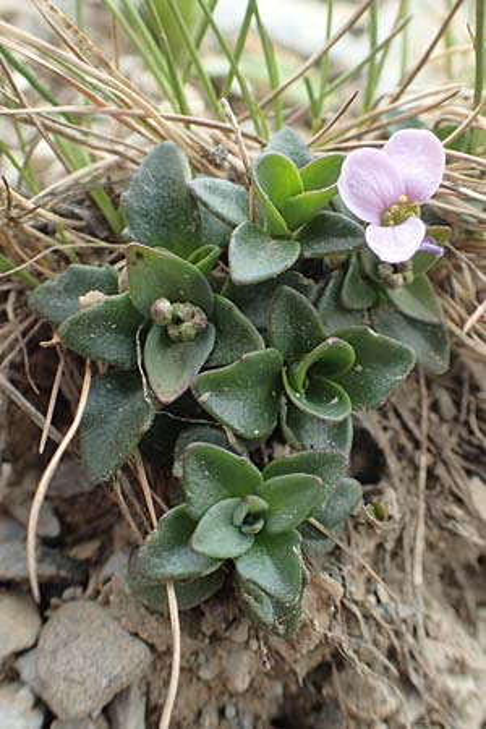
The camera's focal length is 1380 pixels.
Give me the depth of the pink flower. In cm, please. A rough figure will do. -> 13 cm
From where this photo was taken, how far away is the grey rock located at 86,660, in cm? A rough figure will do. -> 13 cm
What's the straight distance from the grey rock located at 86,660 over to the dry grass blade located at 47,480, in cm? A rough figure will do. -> 2 cm
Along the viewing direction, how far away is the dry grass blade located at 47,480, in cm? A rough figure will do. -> 13 cm
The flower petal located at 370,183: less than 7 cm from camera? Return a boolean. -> false
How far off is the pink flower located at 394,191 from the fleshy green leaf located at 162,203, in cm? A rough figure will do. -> 2 cm
